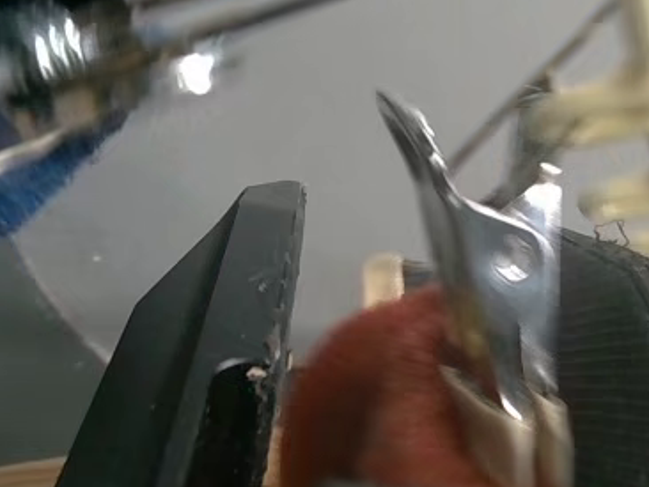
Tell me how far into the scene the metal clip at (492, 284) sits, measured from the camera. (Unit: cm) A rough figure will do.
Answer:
8cm
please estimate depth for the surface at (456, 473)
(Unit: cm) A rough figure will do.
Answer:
7cm
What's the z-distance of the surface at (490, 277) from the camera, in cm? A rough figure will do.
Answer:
8cm
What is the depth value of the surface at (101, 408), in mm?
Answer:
65mm
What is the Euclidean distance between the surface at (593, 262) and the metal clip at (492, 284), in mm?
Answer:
13mm
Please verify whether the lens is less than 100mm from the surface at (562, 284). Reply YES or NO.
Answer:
YES
